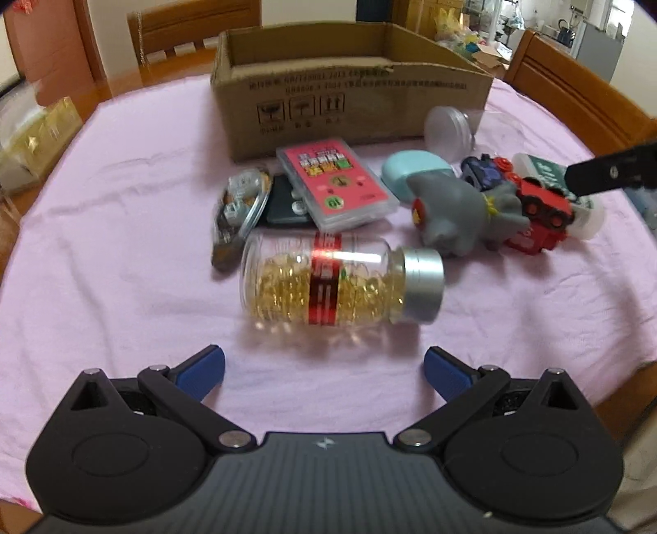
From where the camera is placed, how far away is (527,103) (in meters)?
0.37

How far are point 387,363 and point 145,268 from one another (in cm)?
16.2

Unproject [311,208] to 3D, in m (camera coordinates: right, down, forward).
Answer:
(-0.008, -0.042, 0.186)

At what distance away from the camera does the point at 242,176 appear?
0.670 ft

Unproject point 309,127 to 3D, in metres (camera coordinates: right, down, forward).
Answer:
(-0.012, -0.120, 0.227)

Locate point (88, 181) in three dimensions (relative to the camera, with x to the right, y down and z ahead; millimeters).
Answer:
(-243, -97, 233)

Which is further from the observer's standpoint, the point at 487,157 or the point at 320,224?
the point at 487,157

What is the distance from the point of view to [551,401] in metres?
0.07

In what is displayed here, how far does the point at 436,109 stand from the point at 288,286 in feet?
0.68

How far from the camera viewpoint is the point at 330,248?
13.5 centimetres

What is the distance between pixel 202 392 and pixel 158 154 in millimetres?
244

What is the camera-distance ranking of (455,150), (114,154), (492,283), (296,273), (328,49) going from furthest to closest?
(328,49)
(114,154)
(455,150)
(492,283)
(296,273)

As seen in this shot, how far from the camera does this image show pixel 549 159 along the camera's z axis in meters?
0.27

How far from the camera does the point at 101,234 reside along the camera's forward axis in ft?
0.64

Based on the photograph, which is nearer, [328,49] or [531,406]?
[531,406]

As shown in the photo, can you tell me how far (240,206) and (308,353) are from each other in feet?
0.33

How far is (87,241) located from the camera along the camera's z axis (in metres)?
0.19

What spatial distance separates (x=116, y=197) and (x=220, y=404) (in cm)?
20.4

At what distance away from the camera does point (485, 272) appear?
183 millimetres

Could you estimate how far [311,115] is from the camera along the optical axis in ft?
0.71

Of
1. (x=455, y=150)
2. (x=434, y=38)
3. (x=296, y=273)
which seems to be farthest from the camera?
(x=434, y=38)

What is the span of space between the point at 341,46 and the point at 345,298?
42.5cm

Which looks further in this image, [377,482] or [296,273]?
[296,273]
